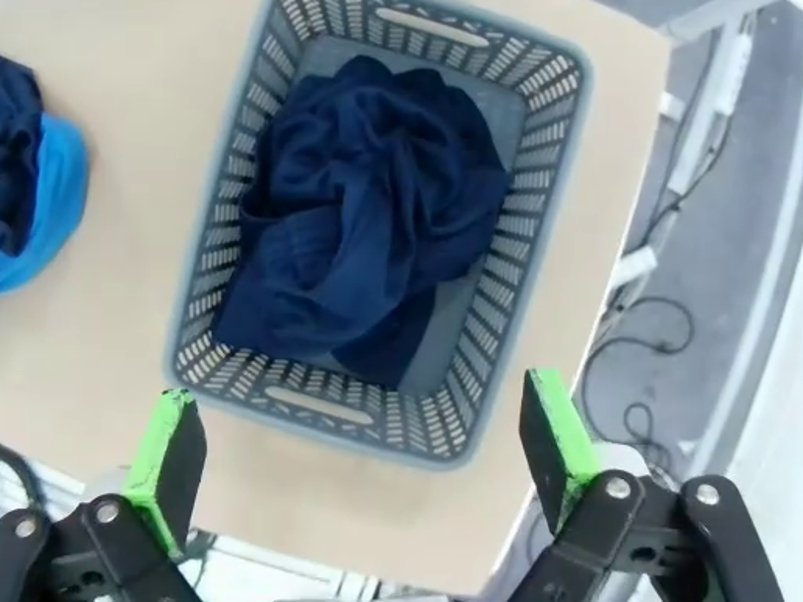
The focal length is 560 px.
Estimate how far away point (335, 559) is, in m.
0.50
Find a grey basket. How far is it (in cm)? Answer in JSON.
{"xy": [324, 17], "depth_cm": 42.4}
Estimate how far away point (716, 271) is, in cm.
134.1
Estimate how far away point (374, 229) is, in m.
0.38
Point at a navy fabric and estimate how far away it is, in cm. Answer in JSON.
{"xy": [369, 207], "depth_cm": 38.2}
